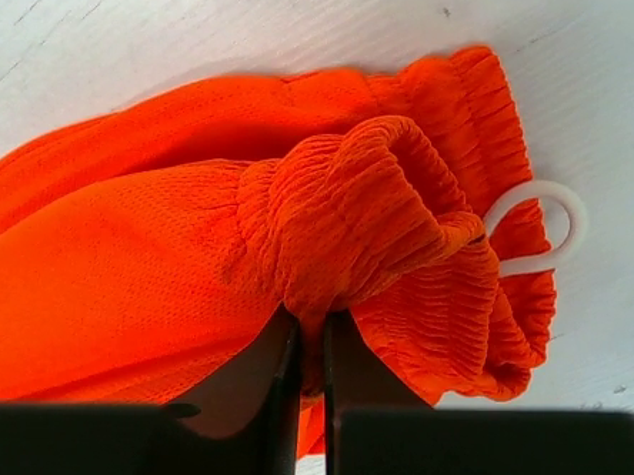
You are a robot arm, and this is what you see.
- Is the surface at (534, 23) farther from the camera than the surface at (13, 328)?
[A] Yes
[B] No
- [B] No
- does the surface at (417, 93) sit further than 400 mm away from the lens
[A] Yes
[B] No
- [B] No
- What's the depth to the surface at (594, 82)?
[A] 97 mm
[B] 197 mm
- [B] 197 mm
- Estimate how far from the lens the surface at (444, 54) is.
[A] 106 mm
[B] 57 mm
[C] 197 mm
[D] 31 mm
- [C] 197 mm
